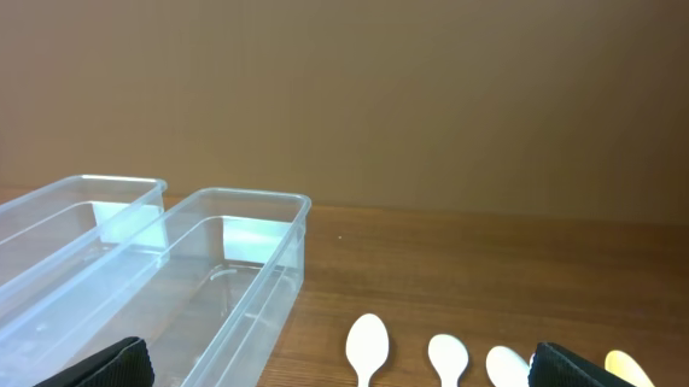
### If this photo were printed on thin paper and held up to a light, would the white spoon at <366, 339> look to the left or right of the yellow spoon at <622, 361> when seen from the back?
Right

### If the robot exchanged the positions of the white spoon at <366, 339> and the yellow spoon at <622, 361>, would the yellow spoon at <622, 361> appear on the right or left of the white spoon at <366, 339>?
Left

